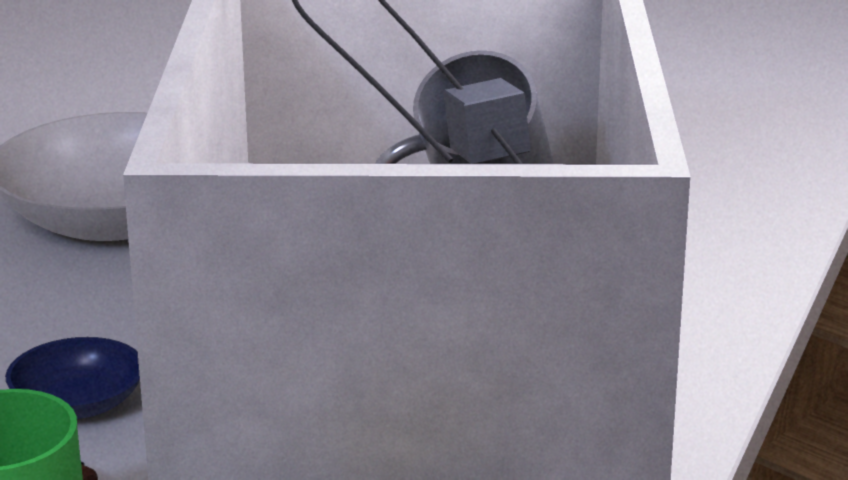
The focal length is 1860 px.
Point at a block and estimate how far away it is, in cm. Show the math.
Location: (486, 115)
Edges: (448, 126), (526, 115)
Span in the image = √((526 - 448)² + (126 - 115)²) = 79 px
Real span ≈ 4.6 cm
Distance from the camera = focal length × real span / span in the image = 1860 × 4.6 / 79 = 108.3 cm
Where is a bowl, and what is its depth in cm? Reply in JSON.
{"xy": [79, 372], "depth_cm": 112.0}
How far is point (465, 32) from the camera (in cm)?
120.9
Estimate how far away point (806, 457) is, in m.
2.230
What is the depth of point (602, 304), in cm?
88.1
